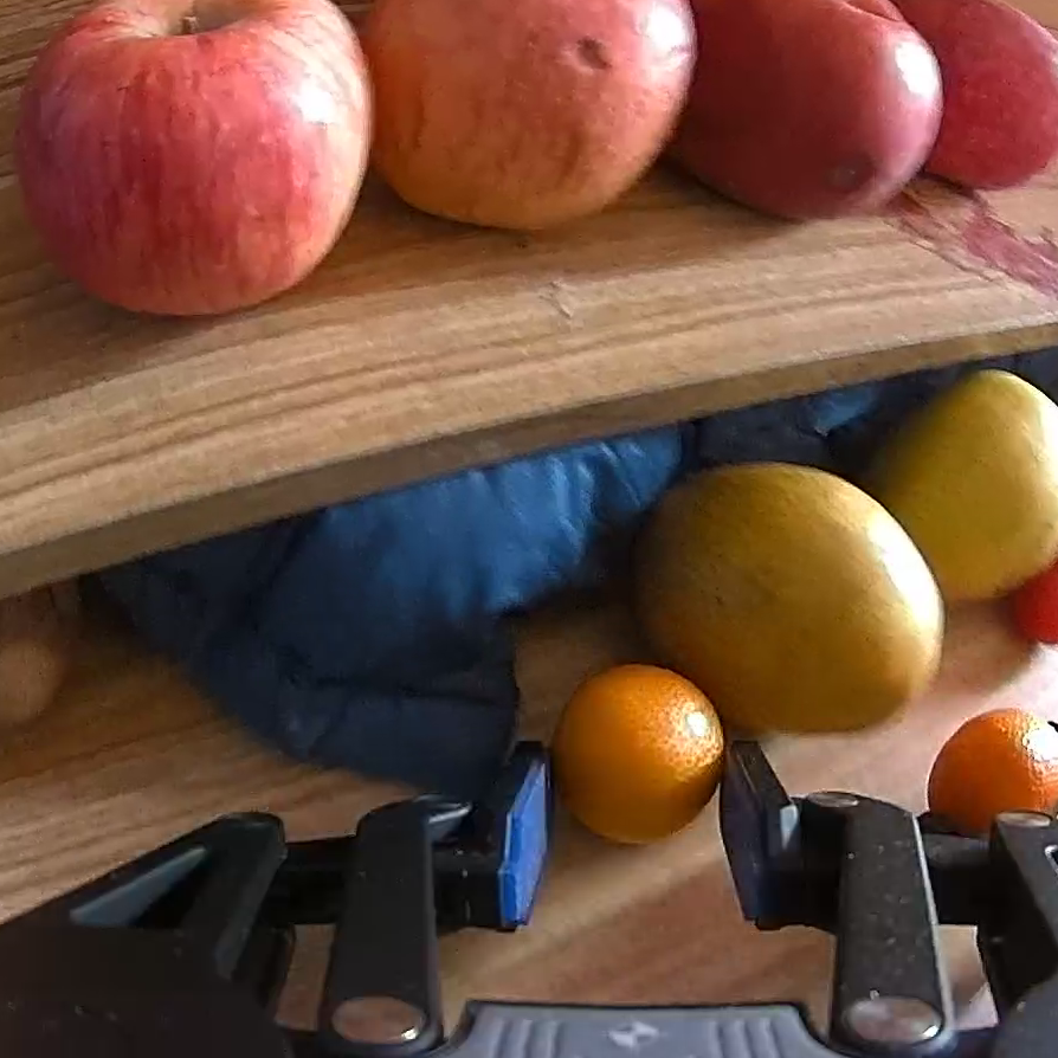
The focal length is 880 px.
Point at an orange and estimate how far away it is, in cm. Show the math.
Pixel: (638, 739)
Opposite edges: (604, 837), (670, 671)
Span in the image = sqrt((670 - 604)^2 + (837 - 671)^2) = 179 px
Physical span ≈ 3.0 cm
Distance from the camera = focal length * physical span / span in the image = 880 * 3.0 / 179 = 14.7 cm
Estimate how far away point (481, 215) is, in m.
0.155
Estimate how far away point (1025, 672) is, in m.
0.223
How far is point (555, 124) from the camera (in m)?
0.136
